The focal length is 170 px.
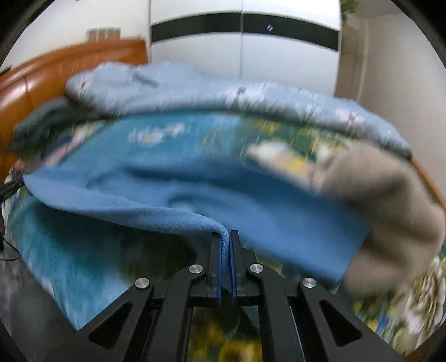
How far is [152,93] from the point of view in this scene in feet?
2.349

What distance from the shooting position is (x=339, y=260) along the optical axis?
0.150 metres

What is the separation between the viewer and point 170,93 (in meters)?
0.674

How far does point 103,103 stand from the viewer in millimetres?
622

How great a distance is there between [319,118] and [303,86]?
4.308ft

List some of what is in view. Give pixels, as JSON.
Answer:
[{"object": "beige garment", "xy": [390, 211]}]

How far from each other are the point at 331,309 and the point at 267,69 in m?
1.898

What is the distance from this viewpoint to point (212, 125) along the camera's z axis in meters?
0.520

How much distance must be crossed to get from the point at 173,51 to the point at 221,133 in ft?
5.654

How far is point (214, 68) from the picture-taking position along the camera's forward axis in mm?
1459

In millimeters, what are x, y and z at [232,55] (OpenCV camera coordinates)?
(105, -1387, 1339)

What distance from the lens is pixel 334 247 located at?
161 millimetres

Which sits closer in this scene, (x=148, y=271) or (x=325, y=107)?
(x=148, y=271)

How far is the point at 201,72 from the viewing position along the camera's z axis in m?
1.503

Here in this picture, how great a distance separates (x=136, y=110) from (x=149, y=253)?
26.93 inches

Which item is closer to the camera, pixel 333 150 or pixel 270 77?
pixel 333 150

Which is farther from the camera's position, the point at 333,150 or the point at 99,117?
the point at 99,117

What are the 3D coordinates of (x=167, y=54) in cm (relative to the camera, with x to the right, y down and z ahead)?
(-61.4, -153.2, 138.3)
